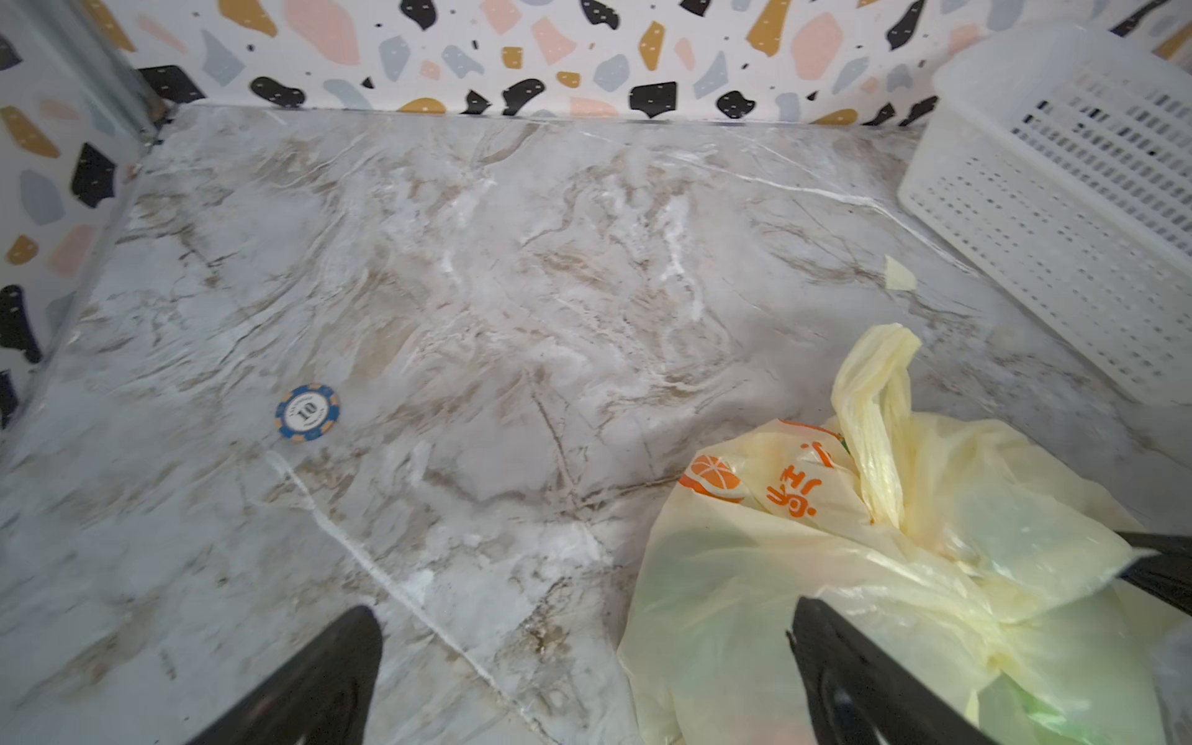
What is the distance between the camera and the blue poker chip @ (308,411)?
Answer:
Approx. 29.0 centimeters
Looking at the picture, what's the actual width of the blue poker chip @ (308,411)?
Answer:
Approx. 4.2 centimeters
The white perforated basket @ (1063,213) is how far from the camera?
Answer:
Approx. 32.0 centimeters
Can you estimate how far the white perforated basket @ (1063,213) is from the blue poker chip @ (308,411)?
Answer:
Approx. 57.6 centimeters
